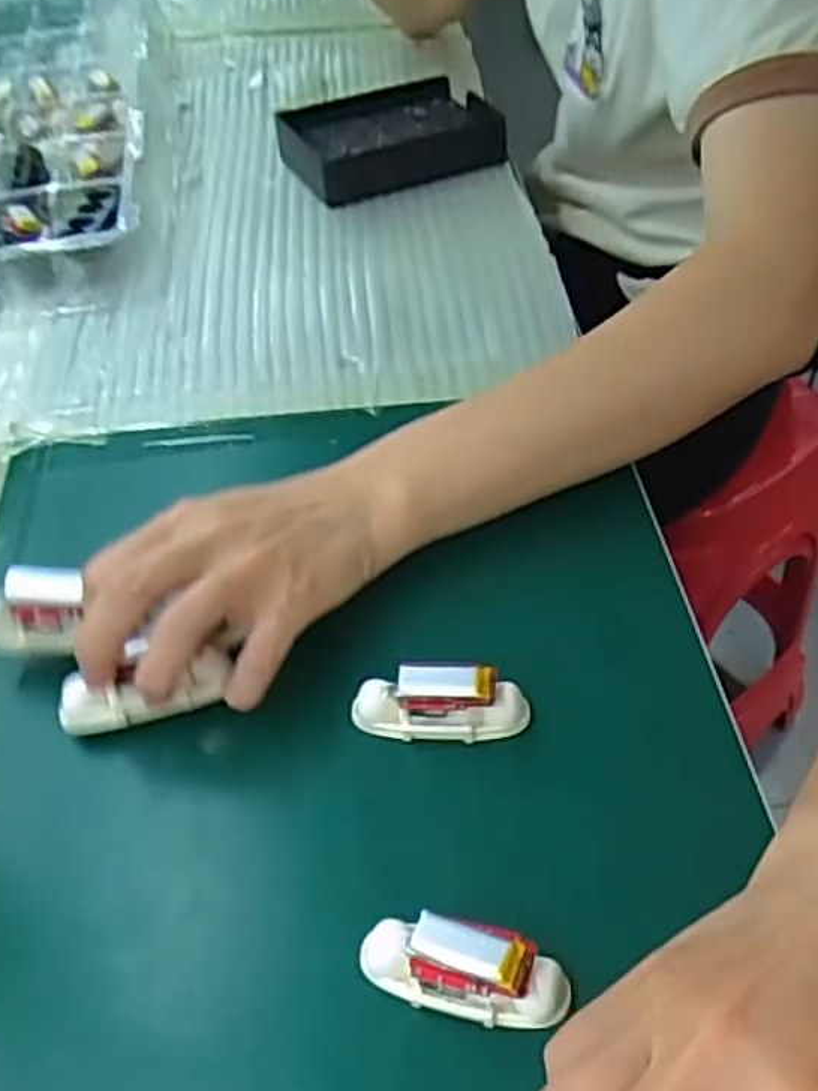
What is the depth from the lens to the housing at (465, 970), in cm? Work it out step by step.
Edge pixels: (361, 941), (572, 1001)
Actual size across the line of sight ≈ 6.5 cm
Size in the image = √((572 - 361)² + (1001 - 941)²) = 219 px
Focal length ≈ 910 px
Depth = focal length · actual size / size in the image = 910 · 6.5 / 219 = 27.0 cm
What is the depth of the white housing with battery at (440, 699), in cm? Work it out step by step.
Edge pixels: (351, 704), (531, 708)
Actual size across the line of sight ≈ 6.6 cm
Size in the image = √((531 - 351)² + (708 - 704)²) = 180 px
Depth = focal length · actual size / size in the image = 910 · 6.6 / 180 = 33.4 cm
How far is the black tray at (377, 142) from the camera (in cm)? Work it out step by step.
Edge pixels: (286, 165), (502, 116)
Actual size across the line of sight ≈ 15.0 cm
Size in the image = √((502 - 286)² + (165 - 116)²) = 221 px
Depth = focal length · actual size / size in the image = 910 · 15.0 / 221 = 61.8 cm
